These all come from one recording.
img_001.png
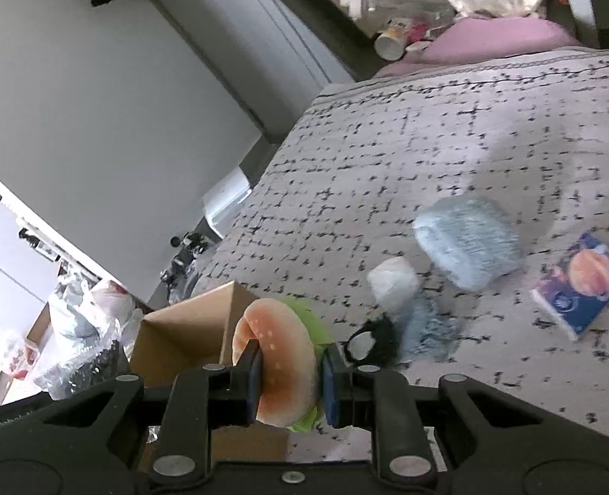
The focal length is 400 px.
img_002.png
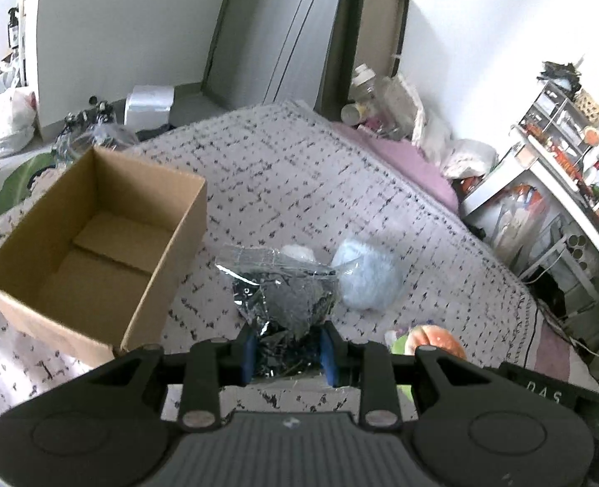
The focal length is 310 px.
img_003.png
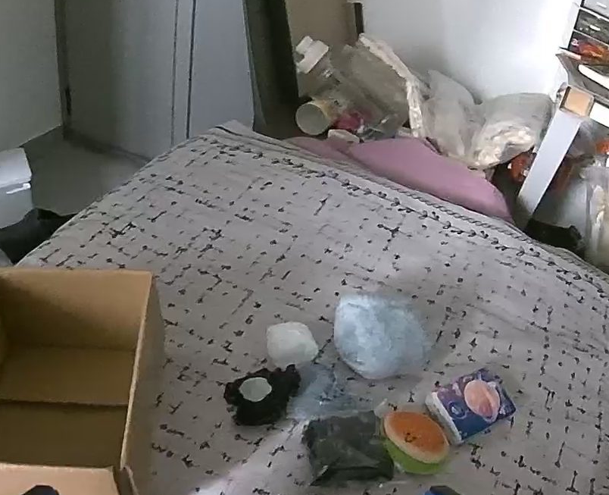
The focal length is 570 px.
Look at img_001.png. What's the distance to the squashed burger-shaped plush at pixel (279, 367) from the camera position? Somewhere near 4.9 in.
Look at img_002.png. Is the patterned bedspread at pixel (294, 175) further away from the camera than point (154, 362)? yes
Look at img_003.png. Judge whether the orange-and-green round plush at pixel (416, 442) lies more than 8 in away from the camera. yes
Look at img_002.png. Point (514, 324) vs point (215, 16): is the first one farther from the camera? no
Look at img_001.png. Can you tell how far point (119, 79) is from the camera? It's 49.6 in away.
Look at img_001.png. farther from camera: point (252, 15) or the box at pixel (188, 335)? Point (252, 15) is the farther one.
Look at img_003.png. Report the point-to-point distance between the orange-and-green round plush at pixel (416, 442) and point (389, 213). 14.8 in or so.
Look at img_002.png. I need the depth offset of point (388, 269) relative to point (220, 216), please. Approximately -2.6 in.
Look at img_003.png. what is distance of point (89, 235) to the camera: Roughly 24.4 in from the viewpoint.
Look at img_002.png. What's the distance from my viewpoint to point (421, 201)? About 22.8 in.
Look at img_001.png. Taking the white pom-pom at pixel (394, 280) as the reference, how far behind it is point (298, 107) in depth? Approximately 46.2 in.
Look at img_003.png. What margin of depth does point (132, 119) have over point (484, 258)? About 36.5 in.
